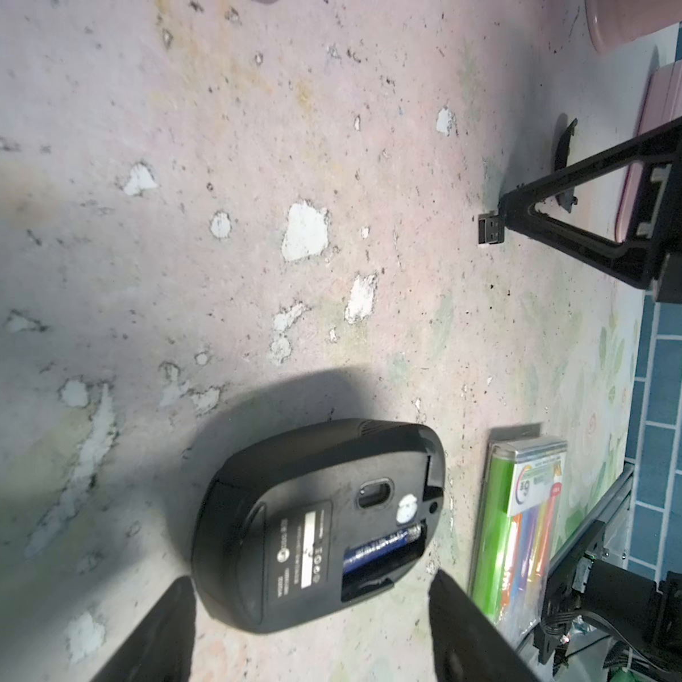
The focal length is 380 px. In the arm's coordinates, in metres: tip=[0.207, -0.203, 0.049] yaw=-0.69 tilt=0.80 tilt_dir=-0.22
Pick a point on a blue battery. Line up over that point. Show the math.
Blue battery: pixel (356, 557)
Spot straight below the gripper: (278, 555)
Error right in the image ≈ 0.028 m
Error up in the image ≈ -0.012 m
Image right, in the arm's axes = (cos(yaw), sin(yaw)) = (cos(-0.69), sin(-0.69)) = (0.771, -0.637)
Image up, in the arm's axes = (-sin(yaw), cos(yaw)) = (0.637, 0.771)
Move = error right × image right + error up × image up = 0.028 × (0.771, -0.637) + (-0.012) × (0.637, 0.771) = (0.014, -0.027) m
New position = tip + move = (0.207, -0.203) + (0.014, -0.027) = (0.221, -0.230) m
Distance to move = √(0.014² + (-0.027)²) = 0.030 m
Lined up already (within 0.02 m)? 0.030 ≥ 0.02, so no
